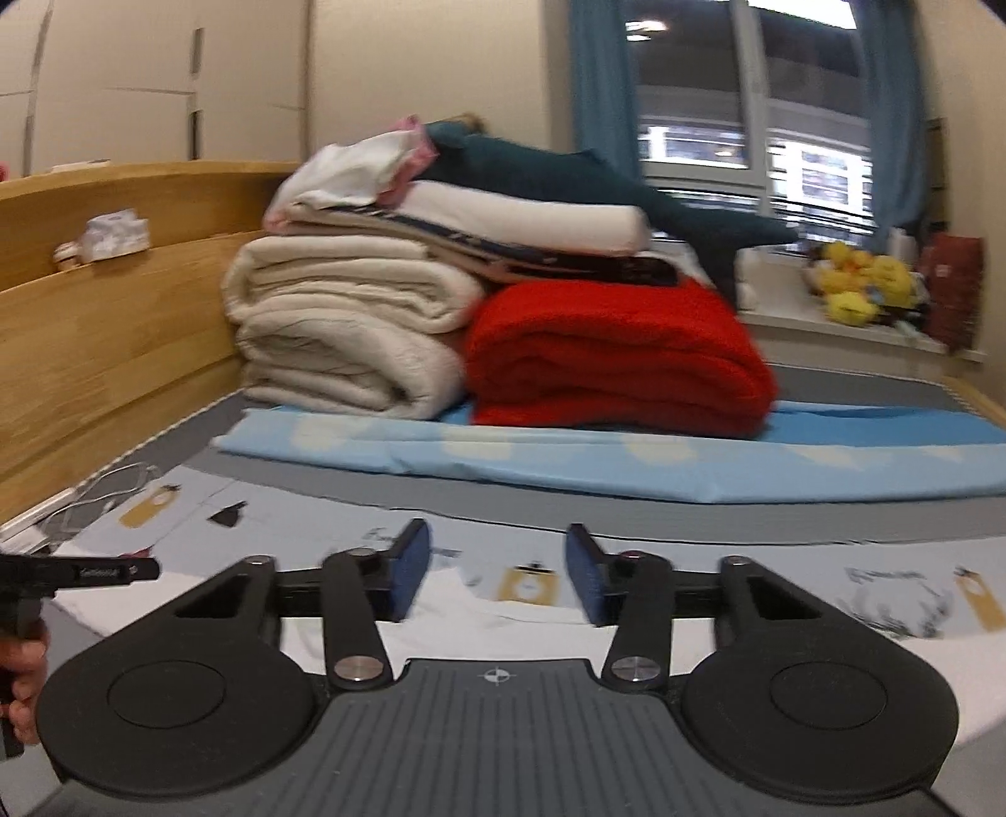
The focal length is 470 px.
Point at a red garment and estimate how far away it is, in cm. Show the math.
Location: (553, 352)
Edges: (618, 423), (625, 284)
Apparent span = √((625 - 618)² + (423 - 284)²) = 139 px
Physical span ≈ 24.3 cm
Depth = focal length · physical span / apparent span = 470 · 24.3 / 139 = 82.2 cm
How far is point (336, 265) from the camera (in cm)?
87.1
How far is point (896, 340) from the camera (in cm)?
98.0
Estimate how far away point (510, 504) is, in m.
0.632
